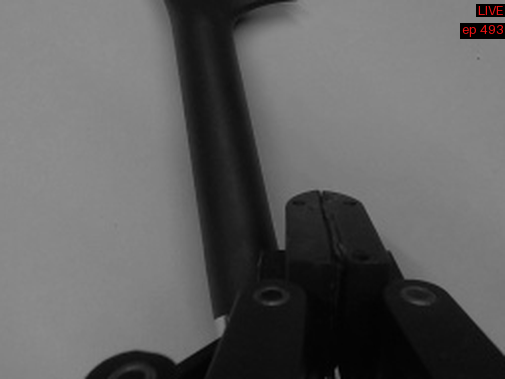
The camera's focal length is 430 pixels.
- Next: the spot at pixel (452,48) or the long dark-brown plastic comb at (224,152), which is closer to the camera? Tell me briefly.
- Looks like the long dark-brown plastic comb at (224,152).
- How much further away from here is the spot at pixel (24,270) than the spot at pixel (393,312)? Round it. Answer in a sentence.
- My estimate is 5cm.
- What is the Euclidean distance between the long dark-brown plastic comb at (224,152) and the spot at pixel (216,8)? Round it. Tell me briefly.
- About 5cm.
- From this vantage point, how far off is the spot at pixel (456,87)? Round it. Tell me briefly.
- Looks like 15cm.
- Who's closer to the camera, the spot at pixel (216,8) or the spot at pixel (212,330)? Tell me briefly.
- The spot at pixel (212,330), it seems.
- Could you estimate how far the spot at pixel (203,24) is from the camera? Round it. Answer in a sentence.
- It's roughly 13cm from the lens.
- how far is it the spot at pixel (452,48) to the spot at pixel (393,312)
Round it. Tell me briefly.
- Just about 13cm.
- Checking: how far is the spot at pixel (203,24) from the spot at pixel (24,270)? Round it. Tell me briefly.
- roughly 9cm
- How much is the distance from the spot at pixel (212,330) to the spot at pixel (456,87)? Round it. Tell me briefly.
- Somewhere around 12cm.
